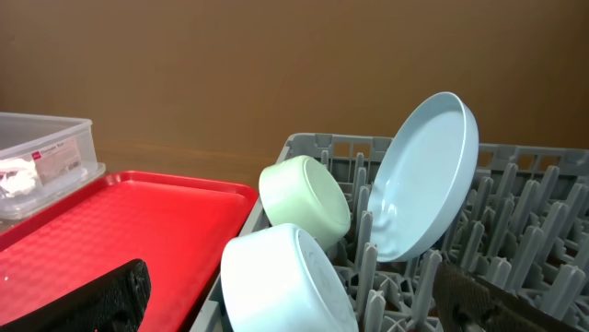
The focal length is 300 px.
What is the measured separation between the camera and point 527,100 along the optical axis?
0.504 m

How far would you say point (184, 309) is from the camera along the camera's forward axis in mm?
298

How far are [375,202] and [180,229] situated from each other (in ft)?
0.897

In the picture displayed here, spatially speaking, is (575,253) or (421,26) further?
(421,26)

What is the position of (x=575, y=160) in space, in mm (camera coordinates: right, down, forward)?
(417, -6, 435)

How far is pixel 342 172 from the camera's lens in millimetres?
530

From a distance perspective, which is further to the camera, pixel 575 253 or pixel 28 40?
pixel 28 40

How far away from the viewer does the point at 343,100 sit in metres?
0.577

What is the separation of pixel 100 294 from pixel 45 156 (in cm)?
52.4

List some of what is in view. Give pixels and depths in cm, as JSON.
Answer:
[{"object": "blue bowl", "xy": [277, 280], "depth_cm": 17.9}]

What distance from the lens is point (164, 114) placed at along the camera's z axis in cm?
69.0

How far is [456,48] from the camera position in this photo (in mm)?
498

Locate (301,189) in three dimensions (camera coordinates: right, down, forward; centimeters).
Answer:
(1.0, 2.4, 29.6)

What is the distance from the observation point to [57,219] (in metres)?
0.438

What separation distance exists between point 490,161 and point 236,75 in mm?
483

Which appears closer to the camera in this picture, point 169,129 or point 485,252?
point 485,252

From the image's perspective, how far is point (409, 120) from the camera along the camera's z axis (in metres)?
0.368

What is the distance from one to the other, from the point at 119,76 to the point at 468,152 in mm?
722
